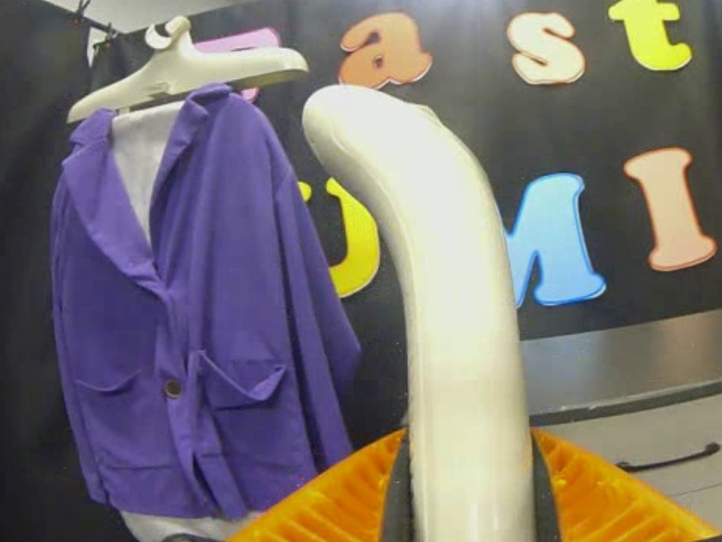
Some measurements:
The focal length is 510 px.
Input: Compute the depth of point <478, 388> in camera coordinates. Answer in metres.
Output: 0.121m.
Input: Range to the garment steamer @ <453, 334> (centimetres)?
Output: 13.1cm.
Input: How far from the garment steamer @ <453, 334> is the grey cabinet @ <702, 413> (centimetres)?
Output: 44.3cm.
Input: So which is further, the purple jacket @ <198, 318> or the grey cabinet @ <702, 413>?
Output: The purple jacket.
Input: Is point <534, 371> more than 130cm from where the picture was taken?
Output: Nope.
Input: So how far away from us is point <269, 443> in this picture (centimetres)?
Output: 51.6cm.
